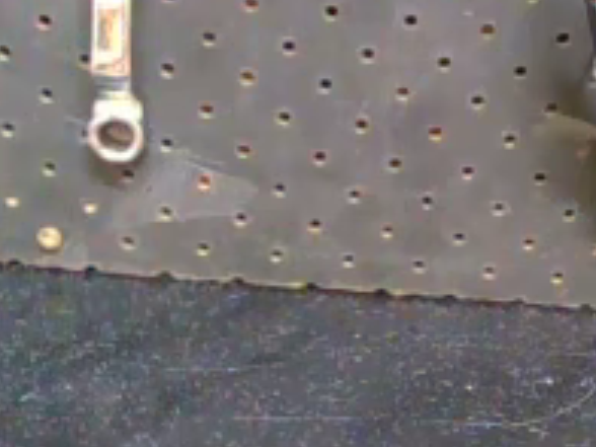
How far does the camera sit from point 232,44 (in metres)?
0.341

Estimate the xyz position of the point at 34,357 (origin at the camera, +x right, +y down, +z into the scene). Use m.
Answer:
(-0.084, 0.044, 0.347)

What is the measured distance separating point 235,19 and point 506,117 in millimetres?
99

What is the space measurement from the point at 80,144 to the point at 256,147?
6.1 cm

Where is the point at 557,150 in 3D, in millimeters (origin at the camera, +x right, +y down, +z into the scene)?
(94, -26, 347)

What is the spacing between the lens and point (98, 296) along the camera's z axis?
37.4cm

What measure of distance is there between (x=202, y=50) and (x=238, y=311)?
0.312ft

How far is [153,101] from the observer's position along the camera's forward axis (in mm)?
353

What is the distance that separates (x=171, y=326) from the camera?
0.362m

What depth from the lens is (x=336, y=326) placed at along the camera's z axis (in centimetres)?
36.5

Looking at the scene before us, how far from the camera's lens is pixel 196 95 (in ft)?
1.150

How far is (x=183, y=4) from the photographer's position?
1.104 feet

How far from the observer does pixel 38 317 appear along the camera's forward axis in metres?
0.363

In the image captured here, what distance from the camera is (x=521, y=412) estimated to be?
33.1 cm

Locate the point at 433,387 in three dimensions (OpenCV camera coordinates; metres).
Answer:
(0.048, 0.057, 0.340)

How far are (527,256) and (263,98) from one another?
4.53 inches

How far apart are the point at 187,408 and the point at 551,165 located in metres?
0.151

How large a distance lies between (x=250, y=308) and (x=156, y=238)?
0.141 feet
